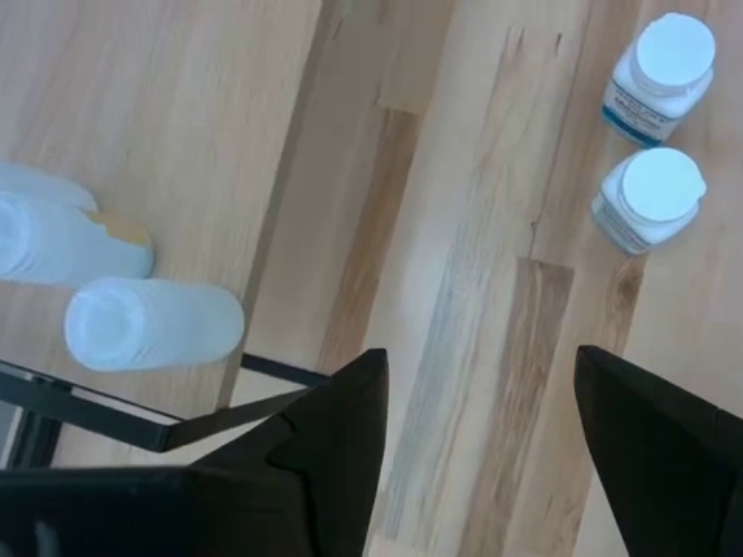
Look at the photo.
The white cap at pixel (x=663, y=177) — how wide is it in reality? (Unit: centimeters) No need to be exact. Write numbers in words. Four centimetres
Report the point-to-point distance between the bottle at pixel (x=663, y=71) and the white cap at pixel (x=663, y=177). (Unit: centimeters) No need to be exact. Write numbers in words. Six centimetres
